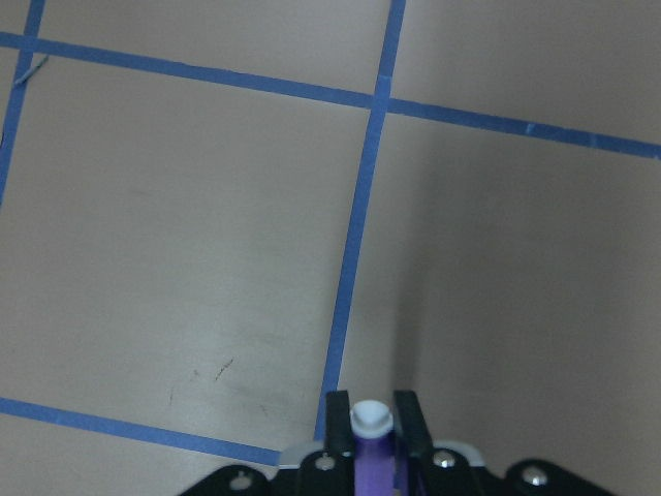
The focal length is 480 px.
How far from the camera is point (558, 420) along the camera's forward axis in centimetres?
30.9

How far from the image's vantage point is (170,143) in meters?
0.318

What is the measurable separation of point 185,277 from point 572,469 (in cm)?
28.0

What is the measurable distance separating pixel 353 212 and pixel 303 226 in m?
0.035

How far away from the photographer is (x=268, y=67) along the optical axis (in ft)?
1.048

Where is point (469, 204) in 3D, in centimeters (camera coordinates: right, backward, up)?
(8.9, -31.5, 3.0)

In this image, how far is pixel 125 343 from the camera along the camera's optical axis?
0.313 metres

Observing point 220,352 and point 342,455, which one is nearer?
point 342,455

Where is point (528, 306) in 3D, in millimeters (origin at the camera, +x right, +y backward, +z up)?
(127, -312, -37)

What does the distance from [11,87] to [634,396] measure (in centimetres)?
45.9

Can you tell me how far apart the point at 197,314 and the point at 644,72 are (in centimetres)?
33.6

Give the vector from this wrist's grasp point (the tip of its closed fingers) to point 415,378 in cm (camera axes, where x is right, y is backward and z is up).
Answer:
(4.1, -15.0, -2.6)

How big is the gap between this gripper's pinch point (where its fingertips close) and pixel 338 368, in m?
0.152

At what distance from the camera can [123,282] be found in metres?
0.315

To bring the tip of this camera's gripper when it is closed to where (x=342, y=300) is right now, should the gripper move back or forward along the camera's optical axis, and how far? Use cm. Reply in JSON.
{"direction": "forward", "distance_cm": 15.3}

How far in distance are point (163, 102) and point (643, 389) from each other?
0.366m

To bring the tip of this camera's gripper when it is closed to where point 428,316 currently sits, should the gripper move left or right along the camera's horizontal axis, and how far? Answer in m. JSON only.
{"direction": "right", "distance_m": 0.049}

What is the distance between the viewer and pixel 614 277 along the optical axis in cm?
31.2

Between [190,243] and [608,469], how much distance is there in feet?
1.011

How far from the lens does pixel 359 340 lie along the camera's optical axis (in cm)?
31.2

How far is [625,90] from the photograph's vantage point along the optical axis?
31.7 cm

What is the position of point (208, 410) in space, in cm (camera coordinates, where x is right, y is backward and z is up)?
(-8.1, -31.1, -10.4)

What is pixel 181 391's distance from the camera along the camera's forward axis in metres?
0.311

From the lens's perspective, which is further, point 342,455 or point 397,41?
point 397,41
